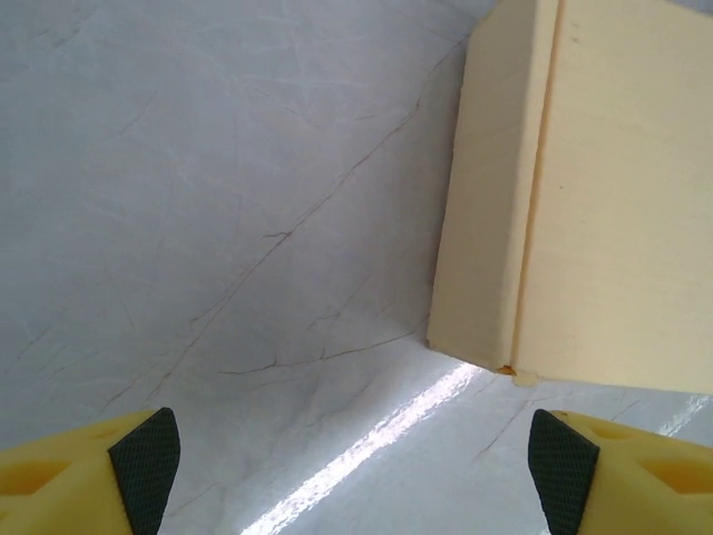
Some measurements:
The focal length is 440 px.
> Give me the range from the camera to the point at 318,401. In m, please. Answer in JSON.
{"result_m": 0.135}
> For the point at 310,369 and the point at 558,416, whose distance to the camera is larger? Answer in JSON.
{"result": "point at 310,369"}
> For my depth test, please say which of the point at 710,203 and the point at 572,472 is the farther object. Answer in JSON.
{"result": "point at 710,203"}
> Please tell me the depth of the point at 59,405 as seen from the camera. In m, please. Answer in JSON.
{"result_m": 0.119}
